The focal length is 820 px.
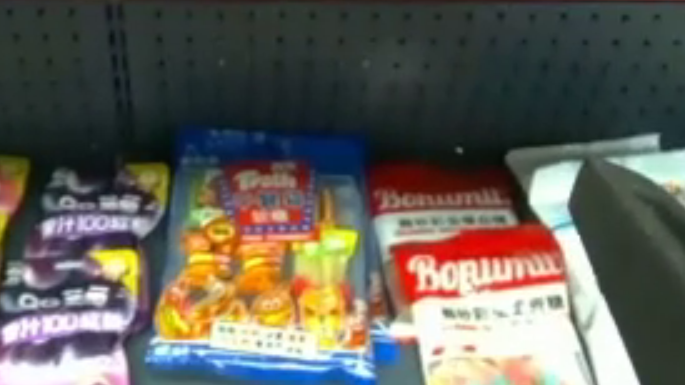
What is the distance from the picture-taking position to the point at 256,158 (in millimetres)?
684

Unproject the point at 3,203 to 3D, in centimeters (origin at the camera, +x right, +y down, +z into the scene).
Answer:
(-27.9, 0.9, 63.8)

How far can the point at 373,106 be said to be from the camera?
711 mm

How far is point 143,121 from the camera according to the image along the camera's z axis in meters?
0.688

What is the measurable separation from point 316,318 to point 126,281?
0.146 metres

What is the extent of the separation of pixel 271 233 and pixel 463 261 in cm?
14.2

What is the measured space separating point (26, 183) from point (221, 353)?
0.818ft

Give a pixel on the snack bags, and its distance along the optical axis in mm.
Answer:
(263, 268), 606 mm

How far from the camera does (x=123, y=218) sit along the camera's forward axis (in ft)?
2.106

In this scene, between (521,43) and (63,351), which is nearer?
(63,351)

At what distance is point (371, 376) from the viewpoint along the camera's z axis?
56.7 centimetres

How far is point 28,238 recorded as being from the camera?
0.626 meters

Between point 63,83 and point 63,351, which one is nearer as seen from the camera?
point 63,351

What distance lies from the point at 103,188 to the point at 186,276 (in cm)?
12.9

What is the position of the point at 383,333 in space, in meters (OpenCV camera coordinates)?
(0.027, 0.104, 0.609)

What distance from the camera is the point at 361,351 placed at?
57.2 cm

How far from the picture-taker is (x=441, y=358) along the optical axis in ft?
1.914
